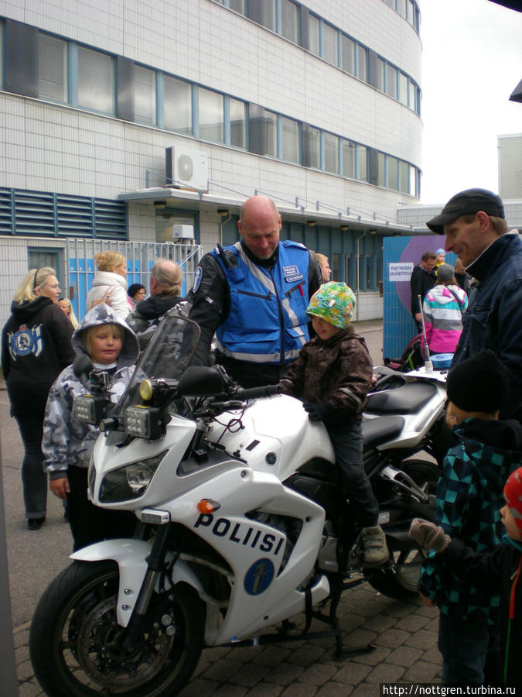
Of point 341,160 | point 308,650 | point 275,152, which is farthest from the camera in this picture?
point 341,160

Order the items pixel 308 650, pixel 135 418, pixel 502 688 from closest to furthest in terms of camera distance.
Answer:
pixel 502 688 → pixel 135 418 → pixel 308 650

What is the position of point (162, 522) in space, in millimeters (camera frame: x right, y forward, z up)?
(-373, 2664, -654)

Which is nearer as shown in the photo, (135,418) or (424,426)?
(135,418)

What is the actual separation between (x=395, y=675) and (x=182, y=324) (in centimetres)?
183

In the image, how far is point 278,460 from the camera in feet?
9.77

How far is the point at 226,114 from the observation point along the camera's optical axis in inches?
803

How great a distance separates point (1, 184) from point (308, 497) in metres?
13.2

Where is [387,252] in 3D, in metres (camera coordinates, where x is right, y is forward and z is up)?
(2.27, 12.64, 1.71)

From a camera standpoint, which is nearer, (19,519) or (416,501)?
(416,501)

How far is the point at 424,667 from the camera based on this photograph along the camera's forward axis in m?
3.22

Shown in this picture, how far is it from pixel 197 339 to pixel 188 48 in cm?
1787

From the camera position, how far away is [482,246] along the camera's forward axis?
2.90 metres

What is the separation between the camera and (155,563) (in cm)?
270

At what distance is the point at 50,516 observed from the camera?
5.54m

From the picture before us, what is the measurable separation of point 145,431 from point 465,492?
1.18 meters

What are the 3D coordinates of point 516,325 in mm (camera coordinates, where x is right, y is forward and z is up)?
(959, 2658, 86)

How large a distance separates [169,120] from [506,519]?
17.9 m

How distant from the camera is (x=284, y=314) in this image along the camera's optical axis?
13.1ft

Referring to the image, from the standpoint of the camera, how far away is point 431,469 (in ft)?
13.4

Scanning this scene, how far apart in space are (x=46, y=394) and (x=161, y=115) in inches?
557

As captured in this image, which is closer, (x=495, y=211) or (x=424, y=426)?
(x=495, y=211)

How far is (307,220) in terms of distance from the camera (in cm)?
2438
